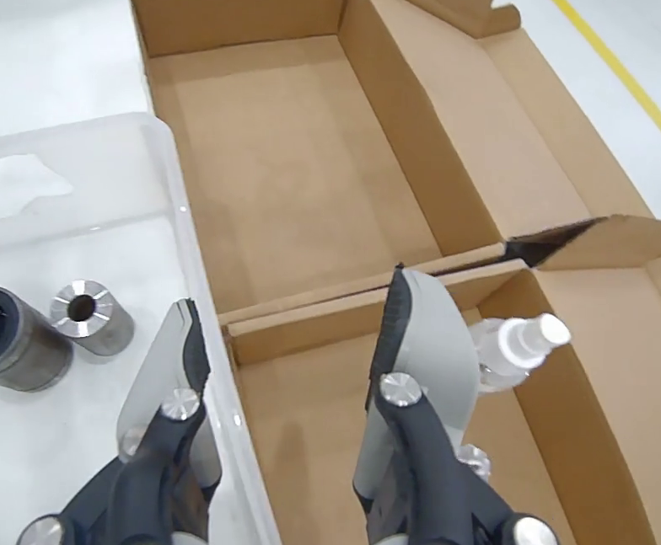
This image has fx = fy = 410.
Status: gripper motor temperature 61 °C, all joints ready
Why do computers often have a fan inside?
A fan moves air through the computer to carry heat away from its parts.
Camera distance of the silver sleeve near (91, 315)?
Close to 255 millimeters.
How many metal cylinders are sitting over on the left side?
Two metal cylinders
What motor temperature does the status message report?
The gripper motor temperature is reported as 61 °C.
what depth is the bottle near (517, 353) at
Approximately 198 millimeters.
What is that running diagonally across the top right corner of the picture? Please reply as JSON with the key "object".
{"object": "yellow line"}
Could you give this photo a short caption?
Gripper above a plastic bin and cardboard boxes
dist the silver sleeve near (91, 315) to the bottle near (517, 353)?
Roughly 257 millimeters in a straight line.
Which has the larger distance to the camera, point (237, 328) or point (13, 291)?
Point (13, 291) sits farther back.
